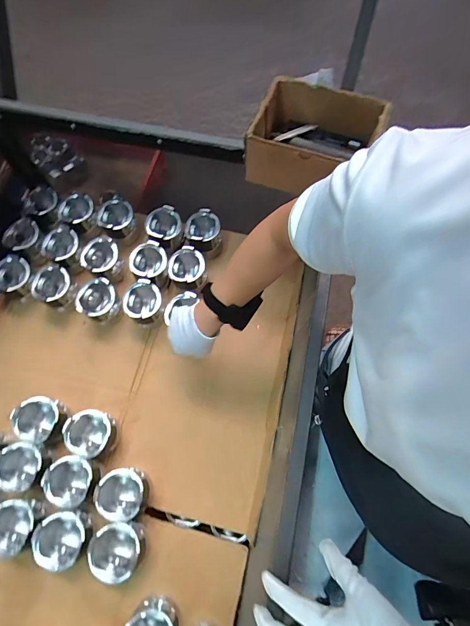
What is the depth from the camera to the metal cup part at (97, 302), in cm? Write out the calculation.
Edges: (74, 302), (120, 302)
Real size across the line of sight ≈ 10.3 cm
Size in the image = 120 - 74 = 46 px
Focal length ≈ 350 px
Depth = focal length · real size / size in the image = 350 · 10.3 / 46 = 78.4 cm
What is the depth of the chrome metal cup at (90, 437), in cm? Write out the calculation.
Edges: (62, 432), (118, 432)
Real size across the line of sight ≈ 10.8 cm
Size in the image = 118 - 62 = 56 px
Depth = focal length · real size / size in the image = 350 · 10.8 / 56 = 67.5 cm
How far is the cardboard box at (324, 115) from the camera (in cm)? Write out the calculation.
Edges: (262, 101), (384, 131)
Real size across the line of sight ≈ 20.4 cm
Size in the image = √((384 - 262)² + (131 - 101)²) = 126 px
Depth = focal length · real size / size in the image = 350 · 20.4 / 126 = 56.7 cm
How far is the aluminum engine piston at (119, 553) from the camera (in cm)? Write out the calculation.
Edges: (115, 523), (115, 585)
Real size across the line of sight ≈ 10.9 cm
Size in the image = 585 - 523 = 62 px
Depth = focal length · real size / size in the image = 350 · 10.9 / 62 = 61.5 cm
